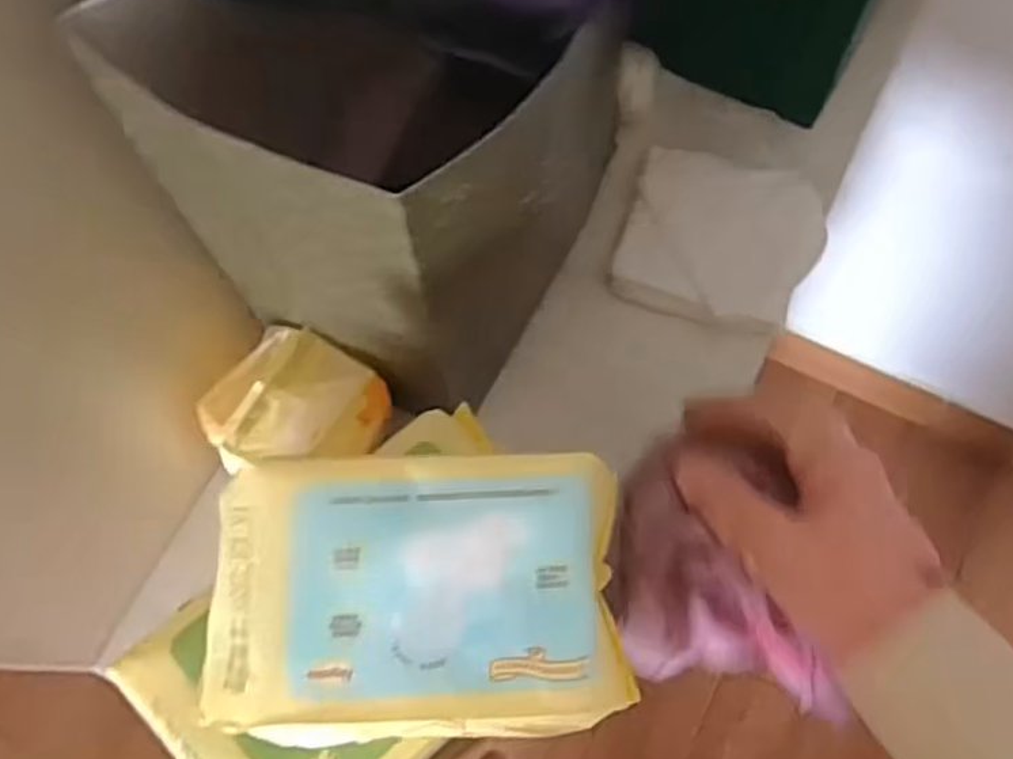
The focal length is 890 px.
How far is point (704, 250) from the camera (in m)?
0.52
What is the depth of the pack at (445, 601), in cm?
26.4
